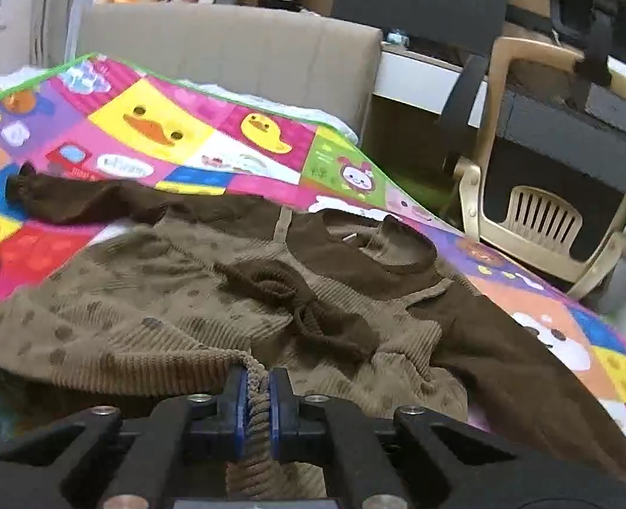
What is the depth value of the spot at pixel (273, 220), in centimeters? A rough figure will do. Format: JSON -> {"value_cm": 47}
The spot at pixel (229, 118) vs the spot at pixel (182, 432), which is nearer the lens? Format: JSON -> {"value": "spot at pixel (182, 432)"}
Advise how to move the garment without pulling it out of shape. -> Grip a folded layer of the fabric gently and lift it slowly, avoiding tugging on the bow.
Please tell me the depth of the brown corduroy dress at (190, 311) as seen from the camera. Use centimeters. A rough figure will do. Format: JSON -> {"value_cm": 29}
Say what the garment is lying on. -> The garment is lying on a colourful mat printed with cartoon animals.
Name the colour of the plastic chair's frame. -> Beige
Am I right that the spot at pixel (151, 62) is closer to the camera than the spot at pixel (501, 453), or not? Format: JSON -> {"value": false}
